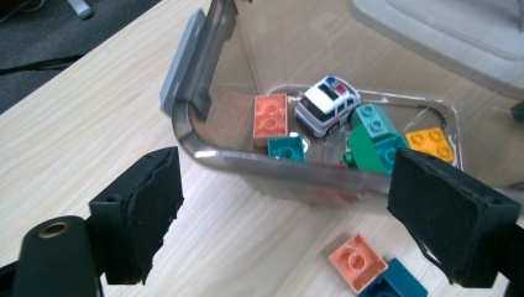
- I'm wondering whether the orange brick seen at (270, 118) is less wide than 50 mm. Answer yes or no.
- yes
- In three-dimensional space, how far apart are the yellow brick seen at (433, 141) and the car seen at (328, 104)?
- approximately 96 mm
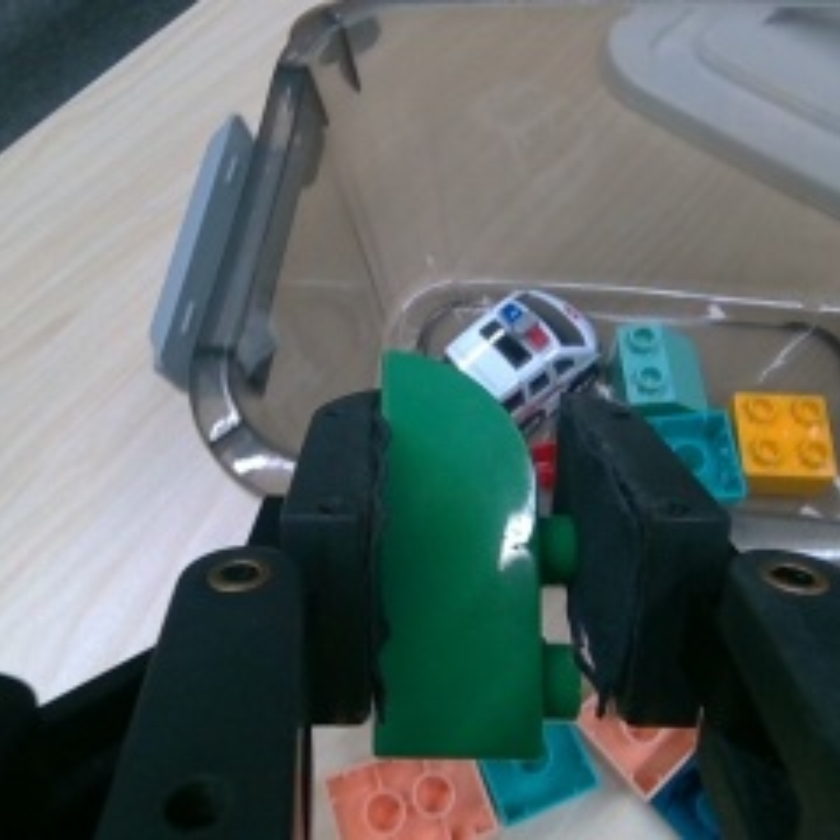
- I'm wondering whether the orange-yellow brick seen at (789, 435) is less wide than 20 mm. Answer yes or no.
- no
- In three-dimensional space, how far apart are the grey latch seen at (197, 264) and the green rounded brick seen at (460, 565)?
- approximately 147 mm
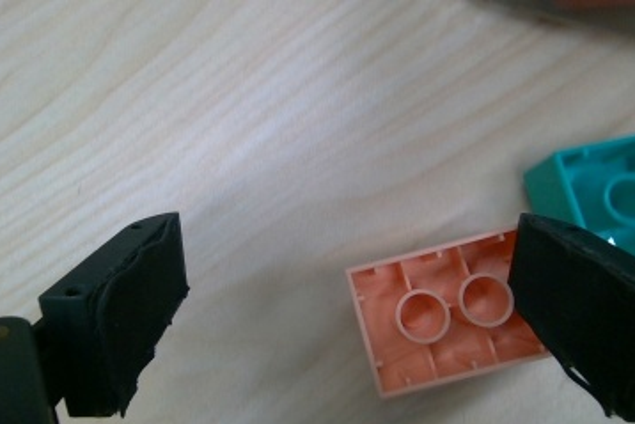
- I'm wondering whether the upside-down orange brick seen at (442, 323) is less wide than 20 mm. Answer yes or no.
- no
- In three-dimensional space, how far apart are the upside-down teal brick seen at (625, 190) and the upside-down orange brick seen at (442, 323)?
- approximately 59 mm
